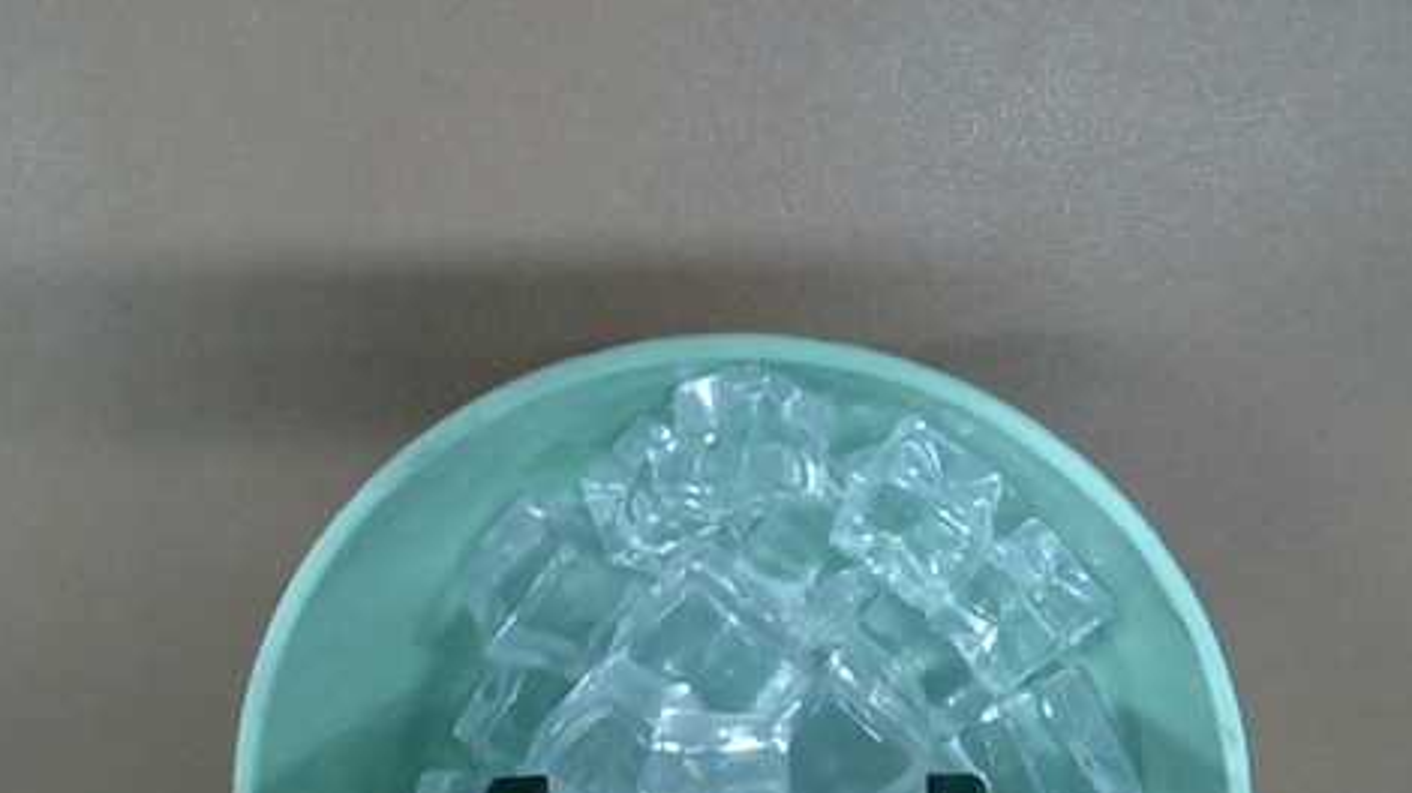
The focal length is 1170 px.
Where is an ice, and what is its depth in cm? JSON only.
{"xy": [914, 512], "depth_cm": 17.2}
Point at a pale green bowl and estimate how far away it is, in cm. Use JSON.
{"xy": [356, 692], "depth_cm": 17.0}
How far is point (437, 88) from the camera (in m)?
0.19
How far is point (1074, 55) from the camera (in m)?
0.19
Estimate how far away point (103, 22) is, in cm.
19.0
